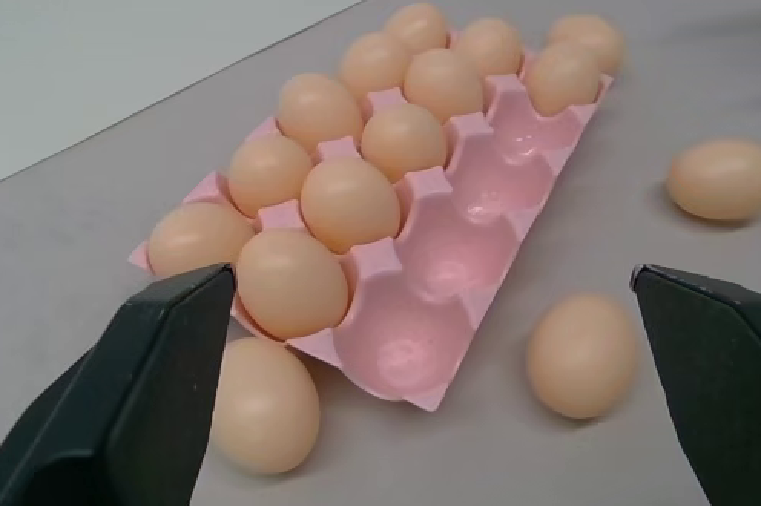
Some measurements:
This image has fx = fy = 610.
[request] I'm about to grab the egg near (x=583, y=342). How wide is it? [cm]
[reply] ~3.7cm
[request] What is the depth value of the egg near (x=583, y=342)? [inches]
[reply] ~7.9in
